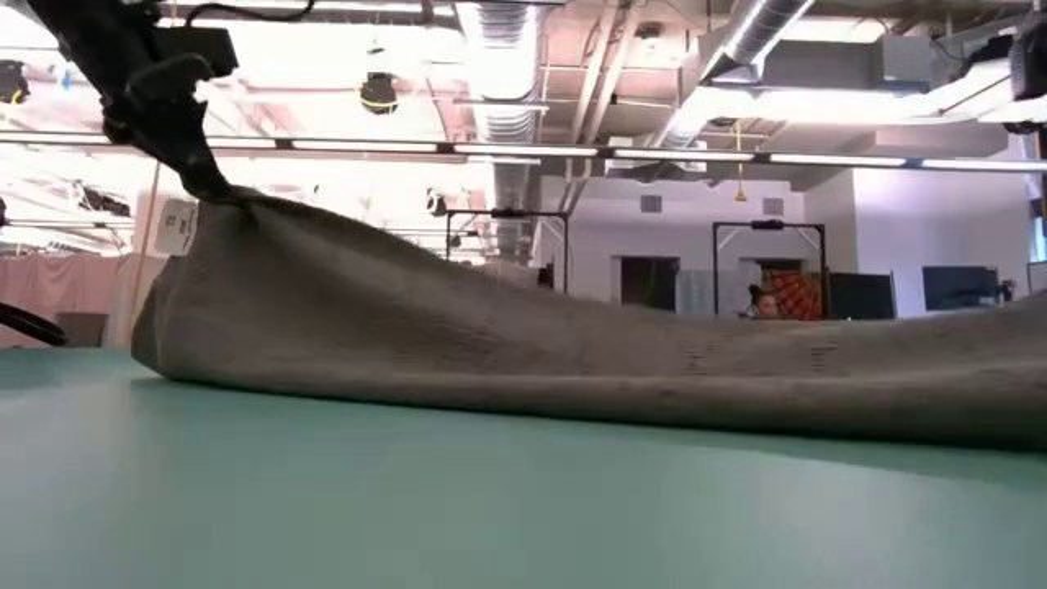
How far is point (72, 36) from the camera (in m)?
0.39
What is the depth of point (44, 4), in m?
0.39
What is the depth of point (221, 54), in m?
0.46
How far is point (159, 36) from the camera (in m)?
0.42
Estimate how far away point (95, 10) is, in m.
0.40
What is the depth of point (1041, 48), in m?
0.28
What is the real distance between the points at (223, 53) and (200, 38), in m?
0.02
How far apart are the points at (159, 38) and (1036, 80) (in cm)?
58.8
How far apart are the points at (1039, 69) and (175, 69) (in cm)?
53.2
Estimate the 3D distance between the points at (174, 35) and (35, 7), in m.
0.09
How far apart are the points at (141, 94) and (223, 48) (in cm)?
11.7
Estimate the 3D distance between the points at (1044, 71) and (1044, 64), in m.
0.003
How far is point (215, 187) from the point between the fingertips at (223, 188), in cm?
0.9
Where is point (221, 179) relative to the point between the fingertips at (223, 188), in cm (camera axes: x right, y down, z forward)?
0.2, -0.7, -0.7
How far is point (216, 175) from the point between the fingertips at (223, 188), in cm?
1.4
